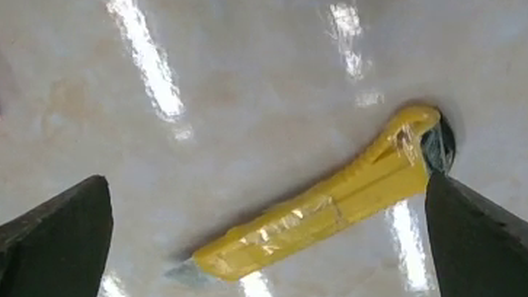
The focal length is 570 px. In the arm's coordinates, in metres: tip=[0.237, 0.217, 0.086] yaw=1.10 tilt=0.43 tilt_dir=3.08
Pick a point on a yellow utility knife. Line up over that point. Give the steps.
Yellow utility knife: pixel (412, 147)
Where the gripper would land: (309, 71)
Error right in the image ~ 0.040 m
Error up in the image ~ -0.023 m
Image right, in the arm's axes = (cos(yaw), sin(yaw)) = (cos(1.10), sin(1.10)) = (0.454, 0.891)
Image up, in the arm's axes = (-sin(yaw), cos(yaw)) = (-0.891, 0.454)
Move = error right * image right + error up * image up = 0.040 * (0.454, 0.891) + (-0.023) * (-0.891, 0.454) = (0.039, 0.025) m
Target = tip + move = (0.237, 0.217) + (0.039, 0.025) = (0.276, 0.242) m
Length of the move = sqrt(0.039**2 + 0.025**2) = 0.046 m
Lined up before the move (within 0.02 m)? 0.046 >= 0.02, so no
